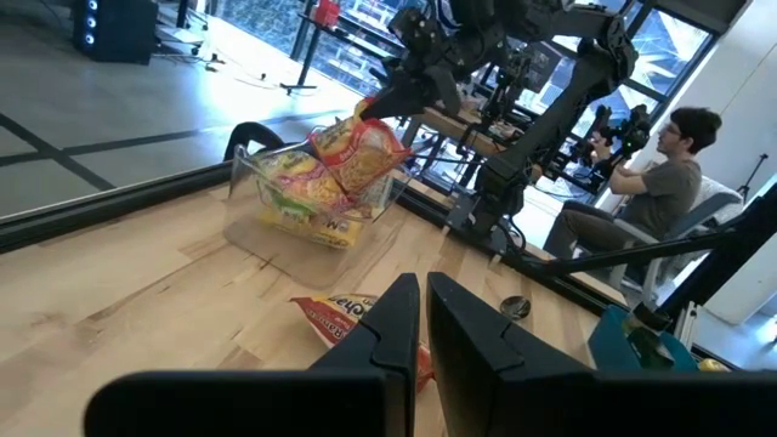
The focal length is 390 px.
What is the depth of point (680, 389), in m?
0.04
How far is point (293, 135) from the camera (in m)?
3.44
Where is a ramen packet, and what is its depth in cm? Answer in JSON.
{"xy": [359, 151], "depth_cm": 47.0}
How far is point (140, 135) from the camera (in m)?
2.36
